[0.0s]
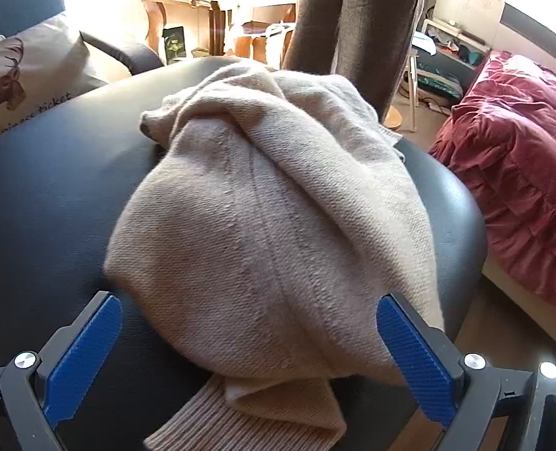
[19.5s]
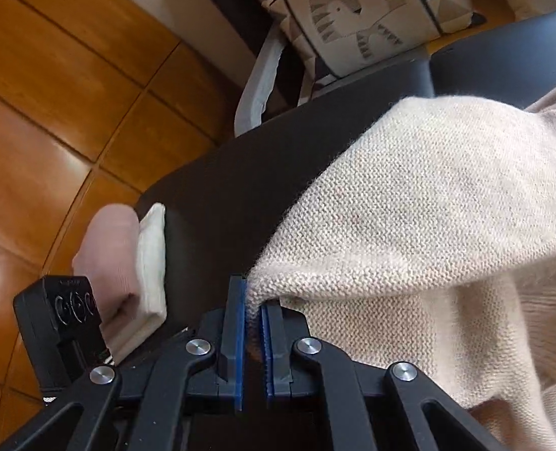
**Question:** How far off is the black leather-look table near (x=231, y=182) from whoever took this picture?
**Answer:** 20.3 inches

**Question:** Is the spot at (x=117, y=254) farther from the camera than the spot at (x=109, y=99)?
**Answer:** no

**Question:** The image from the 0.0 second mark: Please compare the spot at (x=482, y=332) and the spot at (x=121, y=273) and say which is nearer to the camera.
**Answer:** the spot at (x=121, y=273)

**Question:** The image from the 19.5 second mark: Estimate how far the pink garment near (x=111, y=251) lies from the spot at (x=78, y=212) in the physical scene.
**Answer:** 22.6 inches

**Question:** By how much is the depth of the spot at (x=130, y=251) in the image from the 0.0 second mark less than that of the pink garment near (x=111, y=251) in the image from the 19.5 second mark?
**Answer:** 8.8 inches

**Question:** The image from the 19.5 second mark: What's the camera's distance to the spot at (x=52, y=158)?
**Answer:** 30.1 inches

